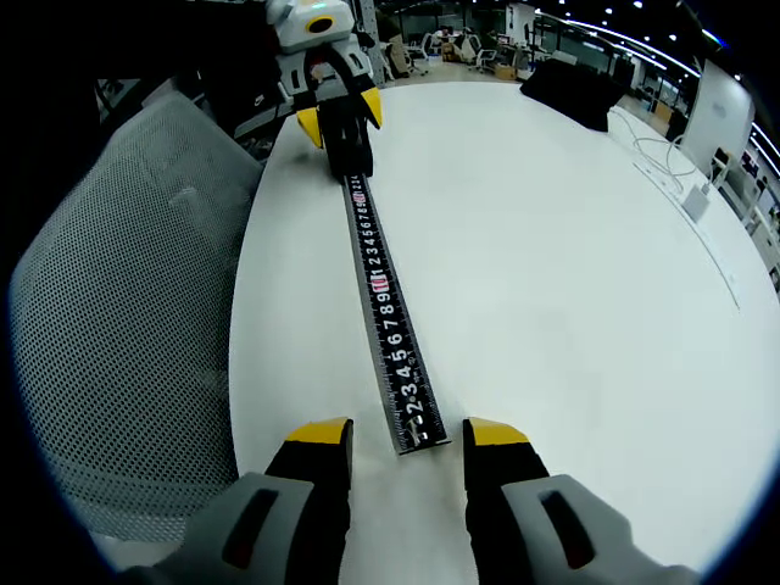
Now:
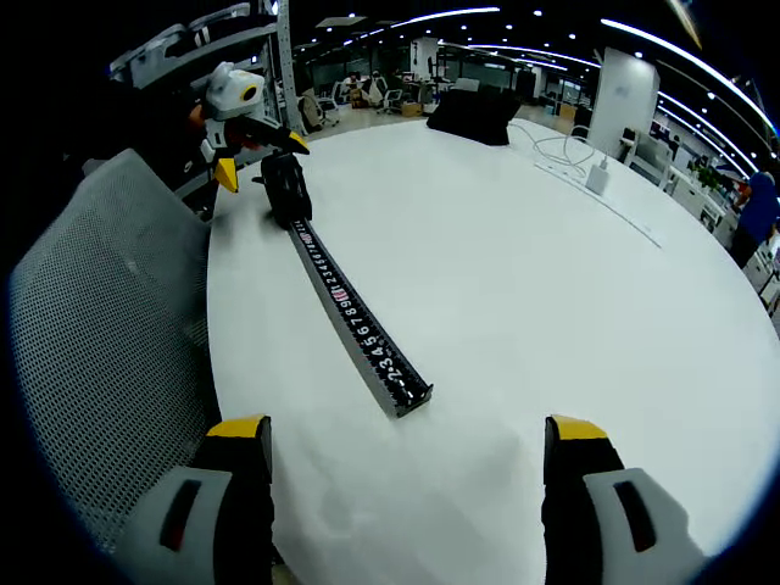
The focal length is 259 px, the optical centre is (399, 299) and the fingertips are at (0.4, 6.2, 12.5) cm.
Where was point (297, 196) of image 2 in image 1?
[356, 149]
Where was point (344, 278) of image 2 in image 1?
[389, 262]
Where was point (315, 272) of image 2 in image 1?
[358, 246]
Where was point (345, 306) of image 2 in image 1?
[382, 300]
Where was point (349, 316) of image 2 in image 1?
[383, 315]
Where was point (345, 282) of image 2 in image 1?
[390, 267]
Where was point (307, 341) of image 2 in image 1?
[332, 326]
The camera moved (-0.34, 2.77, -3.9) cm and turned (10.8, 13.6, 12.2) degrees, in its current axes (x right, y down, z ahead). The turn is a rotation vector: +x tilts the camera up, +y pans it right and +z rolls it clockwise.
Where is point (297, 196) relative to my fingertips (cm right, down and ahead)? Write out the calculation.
Match in image 1: (356, 149)
Lens distortion: too large to triangulate
Depth by eye: about 26.2 cm
Right of the camera: about -11.6 cm
Down from the camera: about -11.7 cm
From the fingertips = (right, down, depth) - fingertips = (-11.6, -11.7, 26.2) - (0.4, 6.2, 12.5) = (-12.0, -17.9, 13.7) cm
If I closed now, would that point be between the fingertips? no
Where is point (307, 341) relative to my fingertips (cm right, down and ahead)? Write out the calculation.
Match in image 1: (332, 326)
Lens distortion: small
Corrected for the turn = (332, 326) rotated by (-10.8, -13.6, -12.2) degrees = (270, 405)
Parallax in y = 405 - 341 = 64 px
Pixels from centre = 405 - 299 = 106 px
Depth = (focal length * move down - pixels from centre * move ahead) / parallax = (259 * 2.77 - 106 * (-3.9)) / 64 = (717.43 - (-413.4)) / 64 = 1130.83 / 64 = 17.7 cm
Right of the camera: about -6.6 cm
Down from the camera: about 3.0 cm
From the fingertips = (right, down, depth) - fingertips = (-6.6, 3.0, 17.7) - (0.4, 6.2, 12.5) = (-7.0, -3.2, 5.2) cm
If I closed now, would that point be between the fingertips? no
